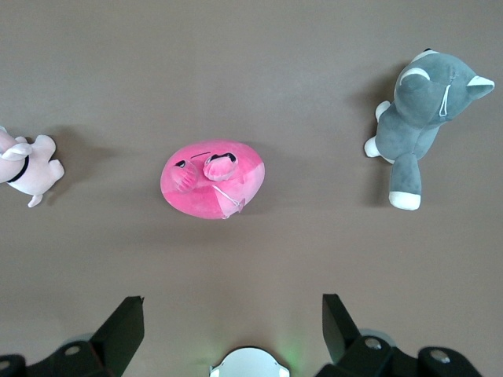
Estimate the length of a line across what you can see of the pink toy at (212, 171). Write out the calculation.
Real size ≈ 13.9 cm
Opposite edges: (212, 140), (212, 218)
Size in the image = 218 - 140 = 78 px
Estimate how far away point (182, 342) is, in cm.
71.7
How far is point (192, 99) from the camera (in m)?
0.61
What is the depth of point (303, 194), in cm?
64.3
